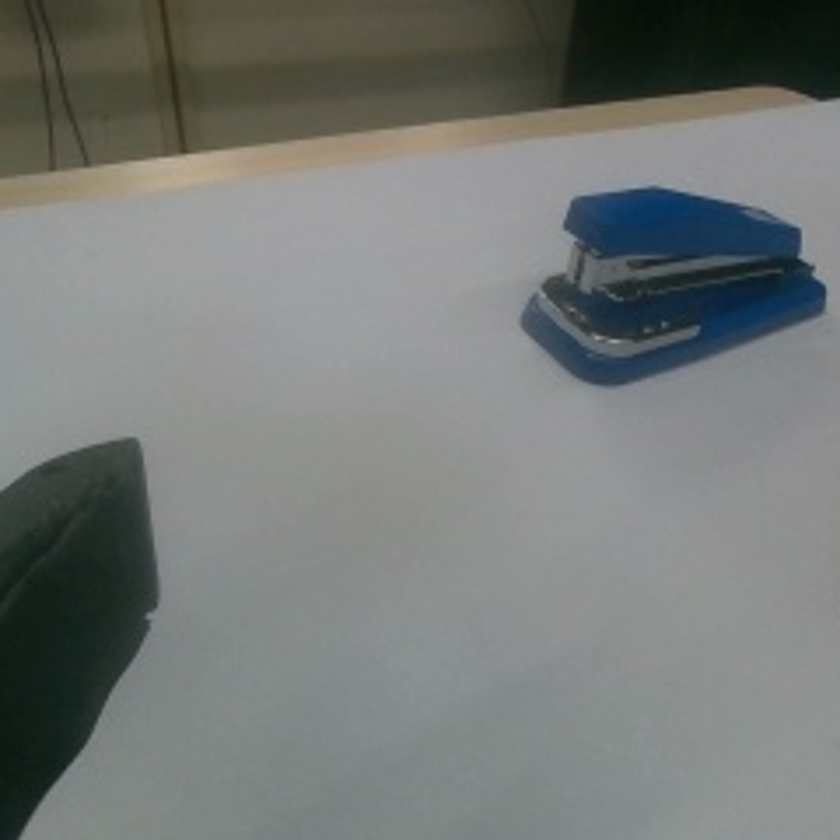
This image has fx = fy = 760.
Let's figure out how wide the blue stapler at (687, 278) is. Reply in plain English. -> My estimate is 2.6 inches.
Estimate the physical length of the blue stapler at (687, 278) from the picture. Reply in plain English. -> 4.6 inches or so.
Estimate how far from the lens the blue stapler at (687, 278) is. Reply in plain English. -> Around 11.6 inches.
